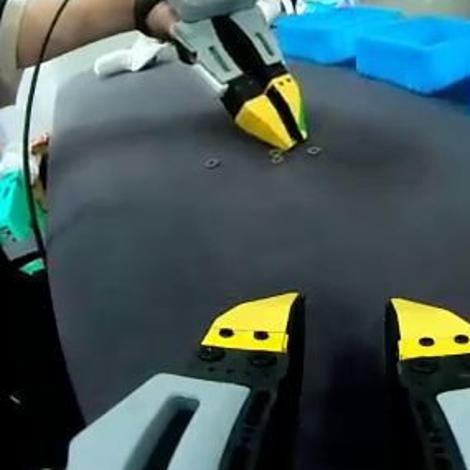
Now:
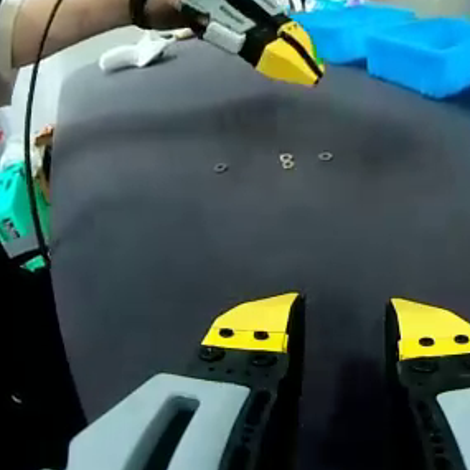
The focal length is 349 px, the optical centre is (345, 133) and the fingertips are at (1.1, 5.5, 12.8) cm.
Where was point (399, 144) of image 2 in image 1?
[389, 143]
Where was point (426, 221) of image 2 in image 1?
[414, 219]
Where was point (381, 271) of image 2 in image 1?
[371, 265]
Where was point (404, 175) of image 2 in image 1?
[394, 173]
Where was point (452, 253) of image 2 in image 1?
[440, 244]
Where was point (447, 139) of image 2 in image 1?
[435, 135]
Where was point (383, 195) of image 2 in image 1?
[371, 190]
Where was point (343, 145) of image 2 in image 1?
[333, 145]
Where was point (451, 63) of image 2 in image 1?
[437, 59]
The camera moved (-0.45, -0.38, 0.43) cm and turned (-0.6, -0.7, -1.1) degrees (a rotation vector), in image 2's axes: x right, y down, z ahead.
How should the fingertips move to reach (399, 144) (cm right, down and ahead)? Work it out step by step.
Same point in image 1: (389, 143)
Lens distortion: small
Corrected for the turn = (389, 143) rotated by (0.6, 0.7, 1.1) degrees = (393, 140)
Parallax in x = 393 - 399 = -6 px, too small to triangulate
Estimated depth: about 26.8 cm
Right of the camera = (x - centre x) * depth / focal length = (399 - 345) * 26.8 / 349 = 4.1 cm
Down from the camera = (y - centre y) * depth / focal length = (144 - 133) * 26.8 / 349 = 0.8 cm
From the fingertips = (right, down, depth) - fingertips = (4.1, 0.8, 26.8) - (1.1, 5.5, 12.8) = (3.0, -4.7, 14.0) cm
Between the fingers? no
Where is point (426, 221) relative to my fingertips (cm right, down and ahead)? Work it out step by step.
Same point in image 1: (414, 219)
Lens distortion: small
Corrected for the turn = (414, 219) rotated by (0.6, 0.7, 1.1) degrees = (417, 217)
Parallax in x = 417 - 426 = -9 px, too small to triangulate
Estimated depth: about 19.2 cm
Right of the camera: about 4.6 cm
Down from the camera: about 5.1 cm
From the fingertips = (right, down, depth) - fingertips = (4.6, 5.1, 19.2) - (1.1, 5.5, 12.8) = (3.5, -0.4, 6.4) cm
Between the fingers? no
